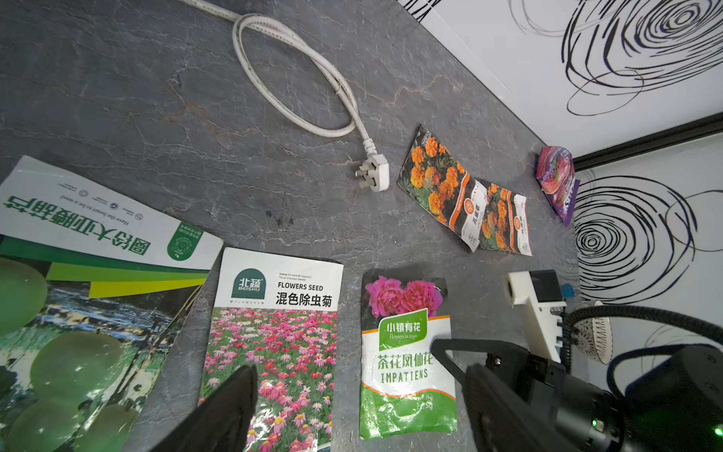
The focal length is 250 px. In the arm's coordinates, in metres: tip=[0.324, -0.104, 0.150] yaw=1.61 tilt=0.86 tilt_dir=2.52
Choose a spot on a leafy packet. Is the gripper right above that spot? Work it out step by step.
Leafy packet: at (408, 385)
Spot straight below the gripper: (259, 320)
Gap right in the picture ~ 0.148 m
Gap up in the picture ~ -0.072 m
Picture right, in the arm's axes = (cos(yaw), sin(yaw)) = (cos(1.61), sin(1.61)) = (-0.039, 0.999)
Picture up, in the arm's axes = (-sin(yaw), cos(yaw)) = (-0.999, -0.039)
Move = gap right * picture right + gap up * picture up = 0.148 * (-0.039, 0.999) + (-0.072) * (-0.999, -0.039) = (0.066, 0.151) m
Target = tip + move = (0.324, -0.104) + (0.066, 0.151) = (0.390, 0.047) m
Length of the move = sqrt(0.066**2 + 0.151**2) = 0.165 m
Lined up (within 0.02 m)? 0.165 >= 0.02, so no
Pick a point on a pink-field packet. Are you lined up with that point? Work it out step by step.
Pink-field packet: at (275, 319)
Spot straight below the gripper: (259, 320)
Gap right in the picture ~ 0.013 m
Gap up in the picture ~ -0.001 m
Picture right, in the arm's axes = (cos(yaw), sin(yaw)) = (cos(1.61), sin(1.61)) = (-0.039, 0.999)
Picture up, in the arm's axes = (-sin(yaw), cos(yaw)) = (-0.999, -0.039)
Move = gap right * picture right + gap up * picture up = 0.013 * (-0.039, 0.999) + (-0.001) * (-0.999, -0.039) = (0.000, 0.013) m
Target = tip + move = (0.324, -0.104) + (0.000, 0.013) = (0.324, -0.091) m
Length of the move = sqrt(0.000**2 + 0.013**2) = 0.013 m
Lined up (within 0.02 m)? 0.013 < 0.02, so yes
